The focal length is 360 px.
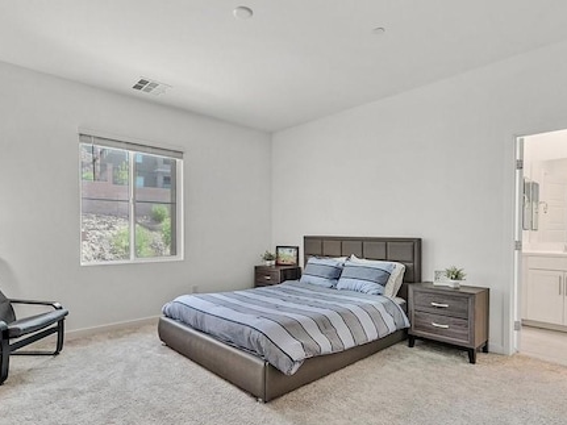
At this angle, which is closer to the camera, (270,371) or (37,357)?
(270,371)

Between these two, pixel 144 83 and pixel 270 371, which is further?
pixel 144 83

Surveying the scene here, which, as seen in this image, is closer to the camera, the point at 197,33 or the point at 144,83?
the point at 197,33

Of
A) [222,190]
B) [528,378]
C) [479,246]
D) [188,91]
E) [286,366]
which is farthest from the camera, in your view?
[222,190]

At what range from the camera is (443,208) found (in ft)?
13.0

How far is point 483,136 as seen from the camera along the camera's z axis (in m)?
3.71

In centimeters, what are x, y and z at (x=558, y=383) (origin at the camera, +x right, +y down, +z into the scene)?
(217, 135, 273)

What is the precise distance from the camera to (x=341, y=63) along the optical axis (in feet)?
12.1

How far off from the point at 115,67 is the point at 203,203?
79.9 inches

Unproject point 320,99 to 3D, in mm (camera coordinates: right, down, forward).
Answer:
(466, -1406, 4662)

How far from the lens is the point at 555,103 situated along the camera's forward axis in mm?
3297

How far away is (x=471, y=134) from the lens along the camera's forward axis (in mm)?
3798

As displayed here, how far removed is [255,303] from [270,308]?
271mm

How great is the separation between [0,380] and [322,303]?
265cm

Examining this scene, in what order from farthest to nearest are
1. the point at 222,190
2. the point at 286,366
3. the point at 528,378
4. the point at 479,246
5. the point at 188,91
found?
the point at 222,190 > the point at 188,91 > the point at 479,246 > the point at 528,378 > the point at 286,366

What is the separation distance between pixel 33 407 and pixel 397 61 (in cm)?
415

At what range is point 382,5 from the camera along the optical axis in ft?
9.12

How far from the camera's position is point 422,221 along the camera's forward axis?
4140 mm

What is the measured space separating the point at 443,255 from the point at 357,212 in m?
1.27

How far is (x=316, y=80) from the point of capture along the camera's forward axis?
4.11 meters

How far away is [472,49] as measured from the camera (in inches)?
134

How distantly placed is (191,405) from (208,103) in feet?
11.9

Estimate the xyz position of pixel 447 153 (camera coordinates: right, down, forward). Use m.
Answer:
(1.79, -0.63, 3.96)
